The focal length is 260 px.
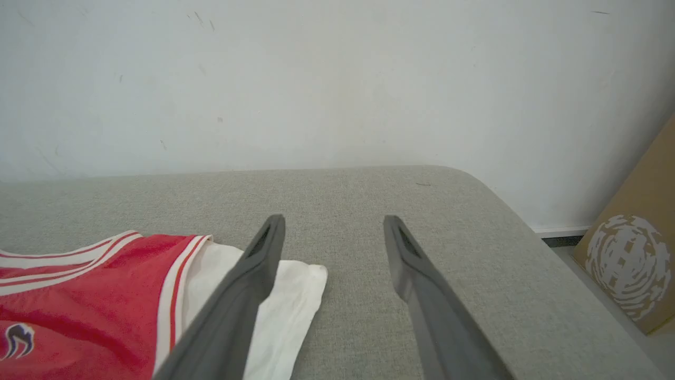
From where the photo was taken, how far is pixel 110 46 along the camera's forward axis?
41.1cm

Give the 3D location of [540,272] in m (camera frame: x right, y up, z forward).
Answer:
(0.203, -0.084, 0.251)

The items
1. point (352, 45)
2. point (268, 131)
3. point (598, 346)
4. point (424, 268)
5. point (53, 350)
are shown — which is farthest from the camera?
point (268, 131)

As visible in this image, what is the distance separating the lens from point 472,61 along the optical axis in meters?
0.450

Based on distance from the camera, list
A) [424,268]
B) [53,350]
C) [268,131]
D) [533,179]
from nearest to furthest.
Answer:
[424,268] → [53,350] → [268,131] → [533,179]

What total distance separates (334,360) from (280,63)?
1.411 ft

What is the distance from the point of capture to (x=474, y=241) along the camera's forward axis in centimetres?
28.1

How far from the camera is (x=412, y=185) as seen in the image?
1.242ft

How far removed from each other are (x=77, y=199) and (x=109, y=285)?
22.0 centimetres

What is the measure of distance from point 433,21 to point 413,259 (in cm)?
46.0

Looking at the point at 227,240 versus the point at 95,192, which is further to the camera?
the point at 95,192

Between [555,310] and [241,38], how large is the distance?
20.59 inches

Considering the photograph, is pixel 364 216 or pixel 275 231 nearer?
pixel 275 231

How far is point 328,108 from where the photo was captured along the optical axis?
1.598ft

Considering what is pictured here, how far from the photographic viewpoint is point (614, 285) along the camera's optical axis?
1.874 feet

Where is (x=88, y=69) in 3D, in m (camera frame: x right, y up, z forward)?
(-0.418, 0.201, 0.428)

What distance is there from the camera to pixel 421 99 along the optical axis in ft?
1.594

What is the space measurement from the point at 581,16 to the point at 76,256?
768 mm

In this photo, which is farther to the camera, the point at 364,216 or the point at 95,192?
the point at 95,192

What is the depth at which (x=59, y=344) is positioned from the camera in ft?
0.532

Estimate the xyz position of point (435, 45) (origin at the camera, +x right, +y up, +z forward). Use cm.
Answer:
(17.0, 23.9, 43.4)

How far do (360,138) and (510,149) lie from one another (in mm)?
328

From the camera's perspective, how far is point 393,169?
42.3cm
